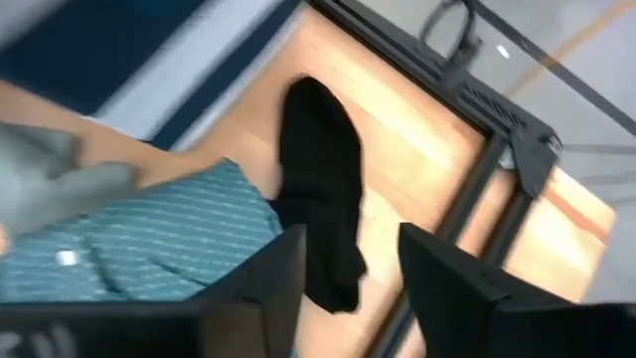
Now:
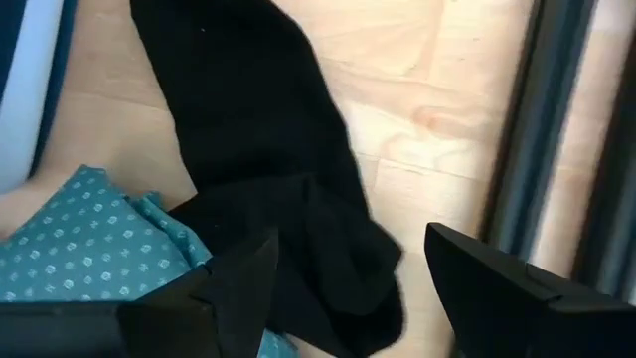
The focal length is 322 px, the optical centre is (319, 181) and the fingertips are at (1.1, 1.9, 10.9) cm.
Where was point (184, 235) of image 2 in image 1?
[272, 214]
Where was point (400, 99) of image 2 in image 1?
[392, 195]
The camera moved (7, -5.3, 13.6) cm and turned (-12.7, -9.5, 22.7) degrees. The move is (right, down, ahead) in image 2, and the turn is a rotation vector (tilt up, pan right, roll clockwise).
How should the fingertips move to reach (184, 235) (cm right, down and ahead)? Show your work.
In image 1: (272, 214)
Lens distortion: small
With the camera's turn undone = (272, 214) rotated by (12.7, 9.5, -22.7) degrees = (327, 149)
Parallax in x = 327 - 184 = 143 px
Pixels from centre = 327 - 319 = 8 px
Depth = (focal length * move right - pixels from centre * move ahead) / parallax = (322 * 7 - 8 * 13.6) / 143 = (2254 - 108.8) / 143 = 2145.2 / 143 = 15.0 cm
Right of the camera = (x - centre x) * depth / focal length = (184 - 319) * 15.0 / 322 = -6.3 cm
Down from the camera = (y - centre y) * depth / focal length = (235 - 181) * 15.0 / 322 = 2.5 cm
From the fingertips = (right, down, depth) - fingertips = (-6.3, 2.5, 15.0) - (1.1, 1.9, 10.9) = (-7.4, 0.6, 4.1) cm
Between the fingers? no
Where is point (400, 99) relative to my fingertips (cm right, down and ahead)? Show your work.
In image 1: (392, 195)
Lens distortion: small
With the camera's turn undone = (392, 195) rotated by (12.7, 9.5, -22.7) degrees = (437, 80)
Parallax in x = 437 - 400 = 37 px
Pixels from centre = 437 - 319 = 118 px
Depth = (focal length * move right - pixels from centre * move ahead) / parallax = (322 * 7 - 118 * 13.6) / 37 = (2254 - 1604.8) / 37 = 649.2 / 37 = 17.5 cm
Right of the camera = (x - centre x) * depth / focal length = (400 - 319) * 17.5 / 322 = 4.4 cm
Down from the camera = (y - centre y) * depth / focal length = (99 - 181) * 17.5 / 322 = -4.5 cm
From the fingertips = (right, down, depth) - fingertips = (4.4, -4.5, 17.5) - (1.1, 1.9, 10.9) = (3.3, -6.4, 6.6) cm
Between the fingers? no
